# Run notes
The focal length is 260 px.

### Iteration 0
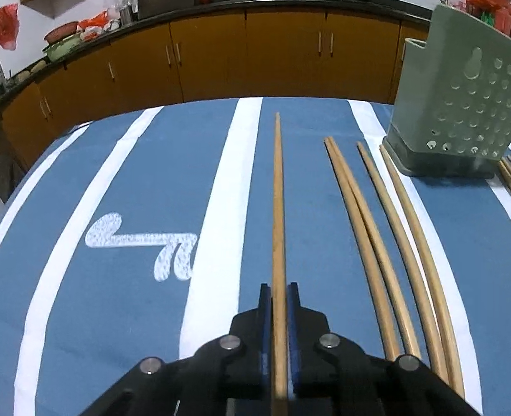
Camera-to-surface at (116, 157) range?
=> I'd estimate 240 millimeters.
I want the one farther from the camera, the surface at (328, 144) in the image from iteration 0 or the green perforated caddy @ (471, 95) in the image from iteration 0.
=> I'd go with the surface at (328, 144) in the image from iteration 0.

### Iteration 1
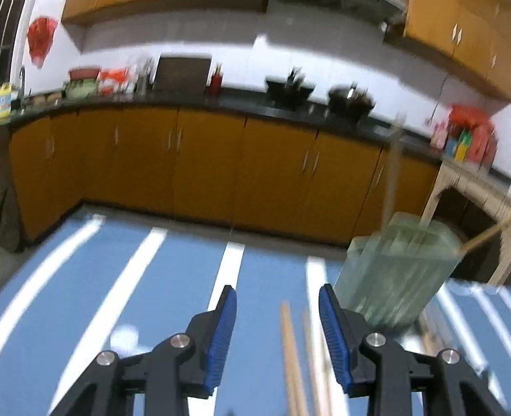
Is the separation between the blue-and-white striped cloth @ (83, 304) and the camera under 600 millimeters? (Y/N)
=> Y

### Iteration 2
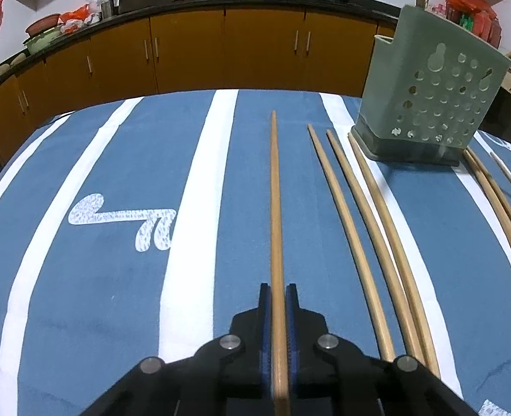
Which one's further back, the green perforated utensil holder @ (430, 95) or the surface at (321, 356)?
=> The green perforated utensil holder @ (430, 95) is the farther one.
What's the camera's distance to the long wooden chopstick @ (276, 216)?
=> 164 millimeters from the camera.

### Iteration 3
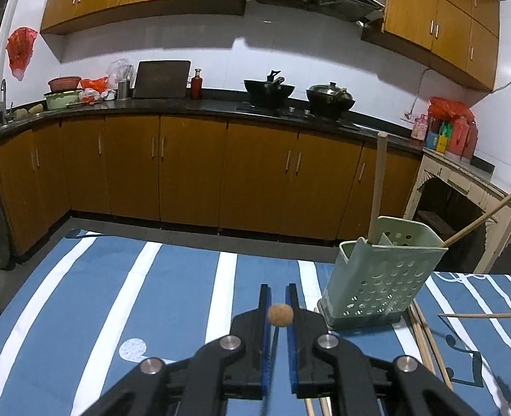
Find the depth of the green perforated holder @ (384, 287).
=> Approximately 273 millimeters.
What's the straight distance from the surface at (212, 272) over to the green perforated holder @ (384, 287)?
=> My estimate is 246 millimeters.
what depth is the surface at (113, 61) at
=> Its depth is about 1607 millimeters.
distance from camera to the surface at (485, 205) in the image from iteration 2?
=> 181 millimeters, roughly.
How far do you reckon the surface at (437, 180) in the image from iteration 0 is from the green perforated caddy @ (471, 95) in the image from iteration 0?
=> They're about 85 millimeters apart.
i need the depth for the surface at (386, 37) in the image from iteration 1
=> It's about 1423 millimeters away.
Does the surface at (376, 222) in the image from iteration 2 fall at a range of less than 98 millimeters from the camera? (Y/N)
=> N
